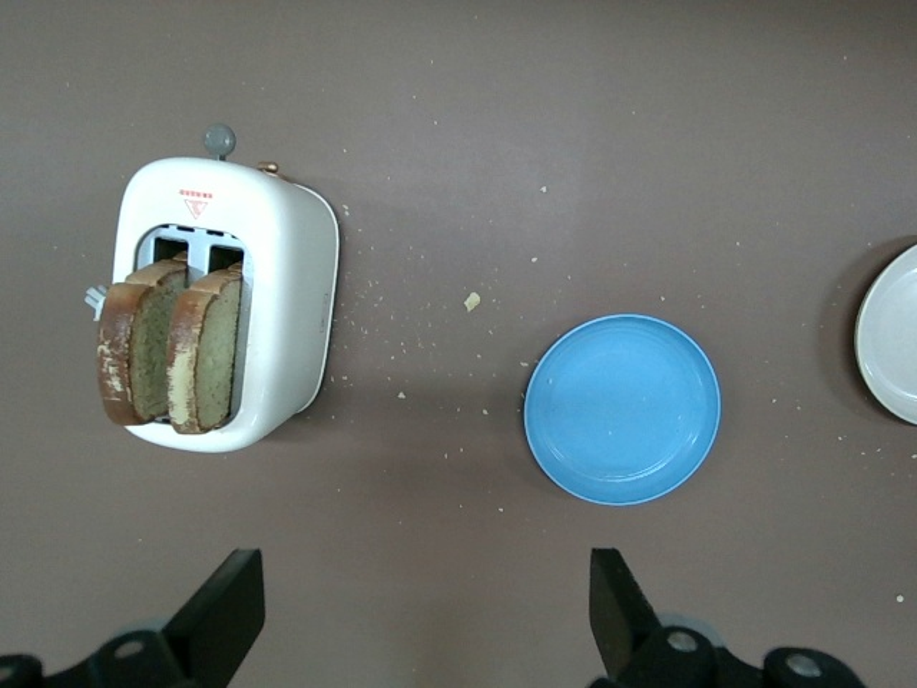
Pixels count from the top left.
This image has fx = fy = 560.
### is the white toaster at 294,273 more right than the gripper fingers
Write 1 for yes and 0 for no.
0

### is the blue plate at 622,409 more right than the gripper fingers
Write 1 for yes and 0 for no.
1

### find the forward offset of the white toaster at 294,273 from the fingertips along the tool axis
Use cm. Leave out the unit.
27

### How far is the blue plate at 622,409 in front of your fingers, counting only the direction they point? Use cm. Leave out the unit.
41

